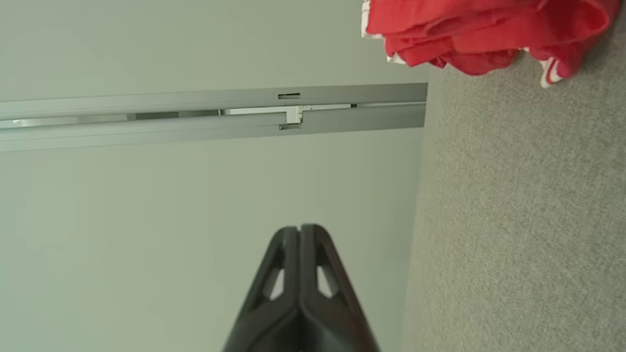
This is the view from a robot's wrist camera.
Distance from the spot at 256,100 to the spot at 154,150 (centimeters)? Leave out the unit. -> 16.4
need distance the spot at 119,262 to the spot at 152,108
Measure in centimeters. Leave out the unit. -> 25.9
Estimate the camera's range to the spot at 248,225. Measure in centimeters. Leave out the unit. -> 72.1
